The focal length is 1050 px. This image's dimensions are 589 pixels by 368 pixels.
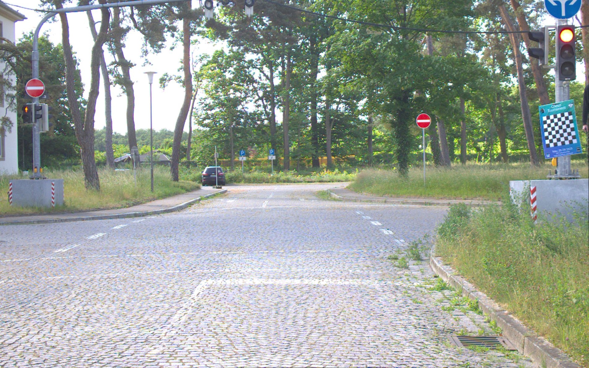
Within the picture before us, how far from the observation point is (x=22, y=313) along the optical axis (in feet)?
36.6

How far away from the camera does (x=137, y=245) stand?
1956 cm

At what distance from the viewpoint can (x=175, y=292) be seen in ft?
40.6

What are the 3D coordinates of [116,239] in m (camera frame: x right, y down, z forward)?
(-3.54, 1.19, 21.16)

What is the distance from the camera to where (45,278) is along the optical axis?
14.8 meters

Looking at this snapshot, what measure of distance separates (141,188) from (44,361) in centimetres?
3405

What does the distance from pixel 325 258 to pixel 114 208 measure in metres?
19.9

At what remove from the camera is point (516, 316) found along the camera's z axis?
10179mm

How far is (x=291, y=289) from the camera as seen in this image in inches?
499

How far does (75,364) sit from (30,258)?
10420 mm

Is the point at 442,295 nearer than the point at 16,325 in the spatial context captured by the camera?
No

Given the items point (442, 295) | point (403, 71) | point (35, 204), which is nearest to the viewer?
point (442, 295)

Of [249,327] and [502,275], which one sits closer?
[249,327]

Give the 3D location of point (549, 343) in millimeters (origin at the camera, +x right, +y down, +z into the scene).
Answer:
(2133, 1351, 8732)

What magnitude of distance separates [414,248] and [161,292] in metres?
7.12

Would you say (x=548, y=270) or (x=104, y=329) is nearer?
(x=104, y=329)

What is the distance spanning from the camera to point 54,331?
9.77m

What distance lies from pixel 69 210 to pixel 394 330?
2479 cm

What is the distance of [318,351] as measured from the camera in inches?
333

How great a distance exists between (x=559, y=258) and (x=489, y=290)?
1.05 metres

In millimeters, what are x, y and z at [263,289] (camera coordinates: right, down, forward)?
(-352, 1300, 12569)

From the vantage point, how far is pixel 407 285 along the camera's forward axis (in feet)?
44.0

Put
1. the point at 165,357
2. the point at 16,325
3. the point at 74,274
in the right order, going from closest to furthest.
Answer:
the point at 165,357, the point at 16,325, the point at 74,274
